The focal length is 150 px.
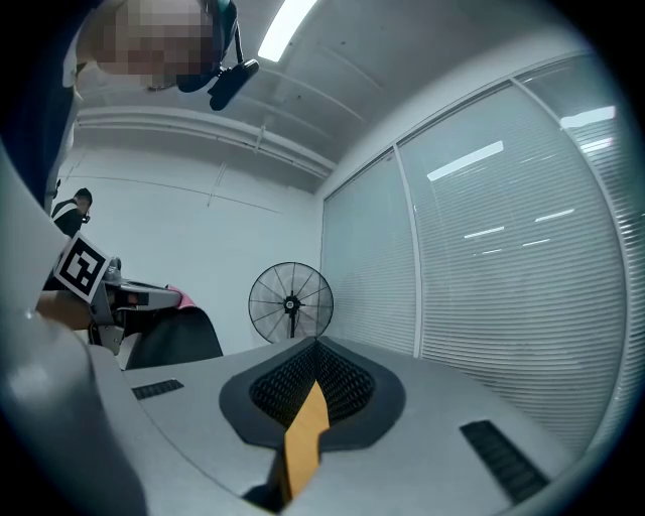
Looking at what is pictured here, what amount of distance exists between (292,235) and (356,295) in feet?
3.54

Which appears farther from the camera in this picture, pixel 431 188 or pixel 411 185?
pixel 411 185

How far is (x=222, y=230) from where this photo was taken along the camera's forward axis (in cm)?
141.2

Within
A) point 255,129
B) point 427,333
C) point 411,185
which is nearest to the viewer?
point 427,333

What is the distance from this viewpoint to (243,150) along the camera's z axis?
1.67m

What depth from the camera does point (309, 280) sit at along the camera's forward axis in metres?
1.36

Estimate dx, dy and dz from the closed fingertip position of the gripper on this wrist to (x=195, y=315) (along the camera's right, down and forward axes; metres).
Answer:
(-0.214, 0.044, 0.106)

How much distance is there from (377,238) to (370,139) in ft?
3.58

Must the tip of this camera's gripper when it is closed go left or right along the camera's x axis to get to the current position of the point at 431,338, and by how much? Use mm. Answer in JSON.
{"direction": "right", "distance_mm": 586}

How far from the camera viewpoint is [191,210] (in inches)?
49.79

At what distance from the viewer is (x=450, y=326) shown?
23.03 inches

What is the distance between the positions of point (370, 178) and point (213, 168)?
178.1cm

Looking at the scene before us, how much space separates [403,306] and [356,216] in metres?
0.87

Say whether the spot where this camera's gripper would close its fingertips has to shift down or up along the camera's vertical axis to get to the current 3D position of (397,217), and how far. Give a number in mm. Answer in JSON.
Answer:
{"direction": "up", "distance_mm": 354}

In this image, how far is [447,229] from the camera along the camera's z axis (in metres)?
0.68

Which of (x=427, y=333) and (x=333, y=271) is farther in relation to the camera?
(x=333, y=271)

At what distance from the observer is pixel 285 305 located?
129.9 cm

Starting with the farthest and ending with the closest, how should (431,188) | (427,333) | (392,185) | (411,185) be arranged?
1. (392,185)
2. (411,185)
3. (431,188)
4. (427,333)

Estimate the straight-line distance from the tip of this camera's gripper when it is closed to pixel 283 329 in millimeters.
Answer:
1346

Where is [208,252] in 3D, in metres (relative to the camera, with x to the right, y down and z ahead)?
(-1.120, -0.079, 1.306)

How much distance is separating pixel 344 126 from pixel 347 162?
784 mm

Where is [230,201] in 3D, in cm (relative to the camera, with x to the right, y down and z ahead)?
(-102.3, -66.6, 150.1)

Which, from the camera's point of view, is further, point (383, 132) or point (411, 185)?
point (383, 132)

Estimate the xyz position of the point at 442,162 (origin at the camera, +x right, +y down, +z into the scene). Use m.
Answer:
(0.754, -0.608, 0.704)

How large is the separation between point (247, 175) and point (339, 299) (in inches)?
71.04

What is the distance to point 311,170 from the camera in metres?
1.80

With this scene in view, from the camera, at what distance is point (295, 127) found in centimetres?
176.1
